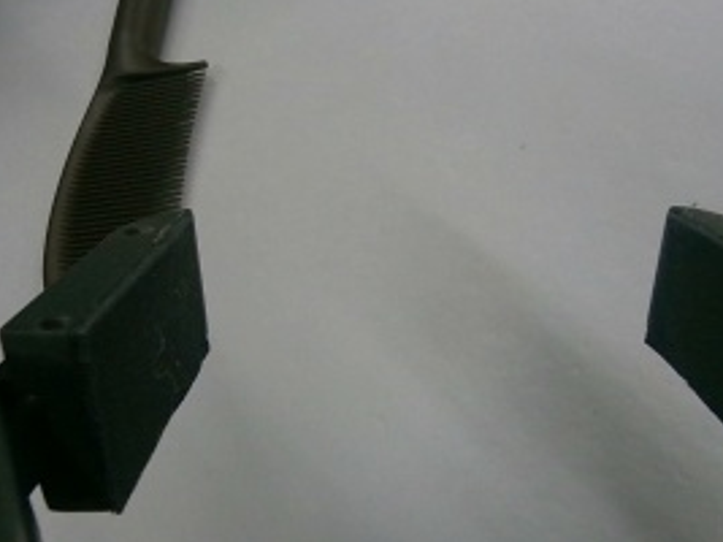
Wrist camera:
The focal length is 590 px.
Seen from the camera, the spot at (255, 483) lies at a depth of 15.0 cm.
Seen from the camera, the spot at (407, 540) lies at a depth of 13.2 cm.
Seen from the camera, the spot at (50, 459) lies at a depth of 7.4 cm.
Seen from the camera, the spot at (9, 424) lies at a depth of 6.9 cm.
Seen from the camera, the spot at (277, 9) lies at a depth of 23.4 cm.
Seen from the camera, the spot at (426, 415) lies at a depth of 14.3 cm.
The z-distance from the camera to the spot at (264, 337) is 16.9 cm.
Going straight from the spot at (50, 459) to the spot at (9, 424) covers 0.8 cm.
